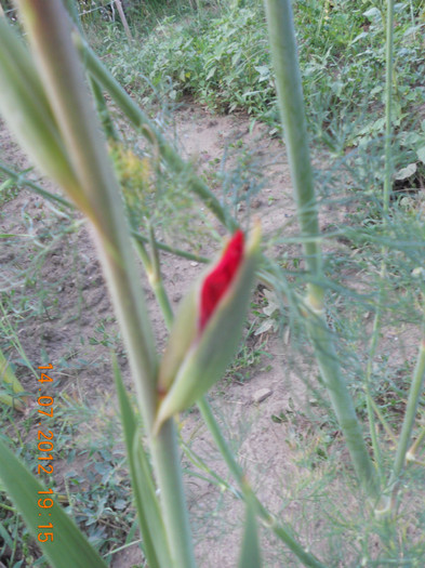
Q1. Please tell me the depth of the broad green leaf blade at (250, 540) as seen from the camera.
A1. 0.234 m

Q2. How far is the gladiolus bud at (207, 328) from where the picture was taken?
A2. 0.210 m

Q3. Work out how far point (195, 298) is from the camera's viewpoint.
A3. 0.211 m

